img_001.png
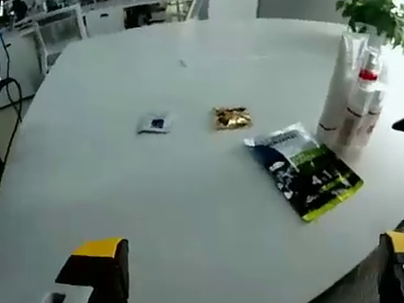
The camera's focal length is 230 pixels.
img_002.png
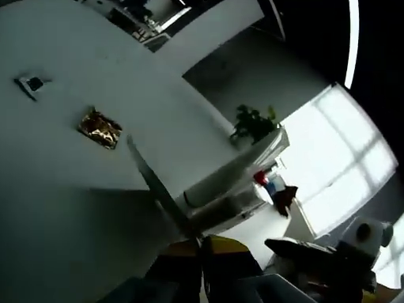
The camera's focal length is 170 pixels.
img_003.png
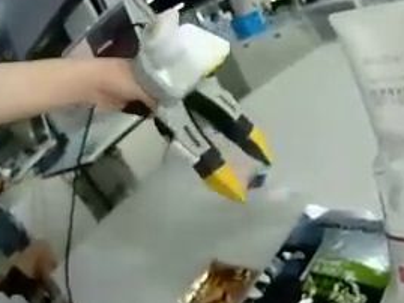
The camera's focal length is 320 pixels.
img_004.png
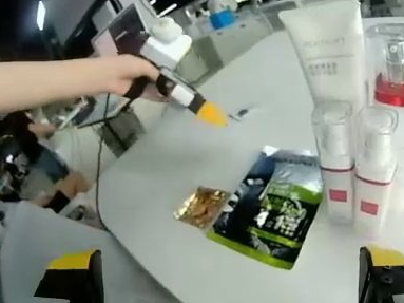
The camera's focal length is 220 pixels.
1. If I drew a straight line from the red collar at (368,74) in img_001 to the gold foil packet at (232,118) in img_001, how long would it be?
Roughly 24.2 centimetres
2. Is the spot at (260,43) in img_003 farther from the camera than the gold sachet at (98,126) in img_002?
Yep
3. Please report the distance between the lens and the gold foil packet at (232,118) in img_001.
Roughly 40.3 centimetres
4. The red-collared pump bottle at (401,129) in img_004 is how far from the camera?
Roughly 10.5 centimetres
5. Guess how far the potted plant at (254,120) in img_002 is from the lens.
Roughly 98.5 centimetres
